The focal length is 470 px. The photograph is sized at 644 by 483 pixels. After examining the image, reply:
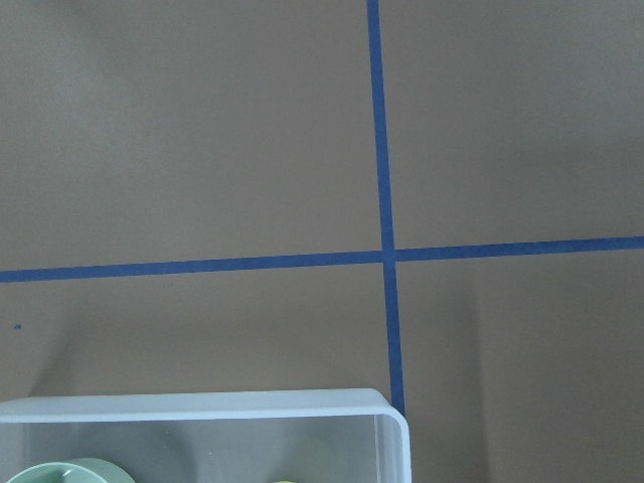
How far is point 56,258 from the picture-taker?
1.328 ft

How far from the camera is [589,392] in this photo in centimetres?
36.1

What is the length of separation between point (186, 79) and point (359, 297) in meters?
0.242

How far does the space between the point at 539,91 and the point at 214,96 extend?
0.275m

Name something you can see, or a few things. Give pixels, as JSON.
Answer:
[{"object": "bowl", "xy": [70, 471]}]

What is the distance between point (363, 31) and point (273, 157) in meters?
0.134

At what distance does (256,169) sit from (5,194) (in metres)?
0.227

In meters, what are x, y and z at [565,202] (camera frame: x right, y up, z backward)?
(0.195, 0.033, -0.377)

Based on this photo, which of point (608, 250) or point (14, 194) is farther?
point (14, 194)

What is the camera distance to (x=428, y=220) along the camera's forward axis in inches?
15.12

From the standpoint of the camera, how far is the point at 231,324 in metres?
0.388

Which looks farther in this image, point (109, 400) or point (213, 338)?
point (213, 338)

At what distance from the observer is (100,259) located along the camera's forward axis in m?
0.402

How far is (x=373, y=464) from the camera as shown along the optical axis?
366 mm

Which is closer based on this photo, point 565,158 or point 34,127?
point 565,158

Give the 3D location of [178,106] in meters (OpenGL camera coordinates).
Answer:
(-0.126, 0.121, -0.410)

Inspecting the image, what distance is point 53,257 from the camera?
40.5 centimetres

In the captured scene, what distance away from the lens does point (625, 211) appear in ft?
1.223
